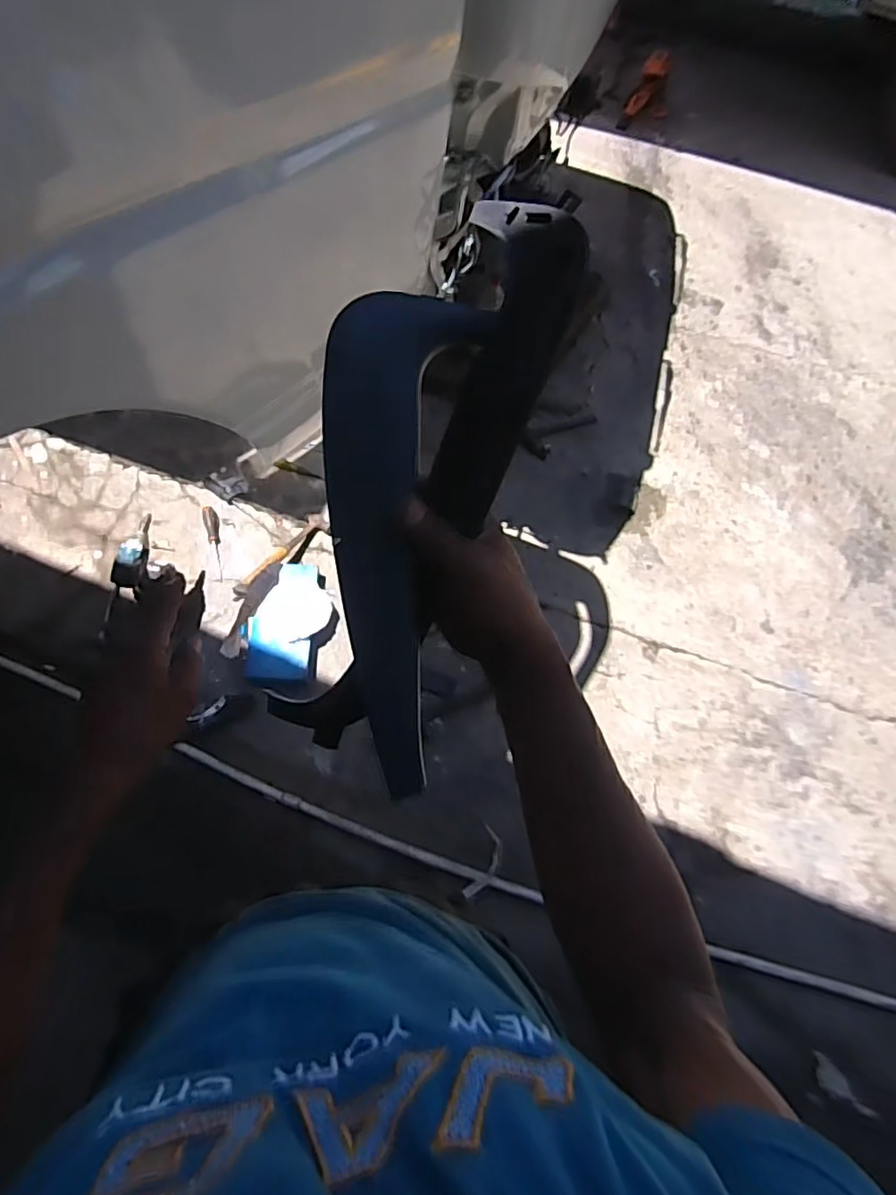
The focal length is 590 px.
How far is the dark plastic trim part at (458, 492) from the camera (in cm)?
39.0
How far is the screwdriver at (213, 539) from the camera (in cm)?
163.4
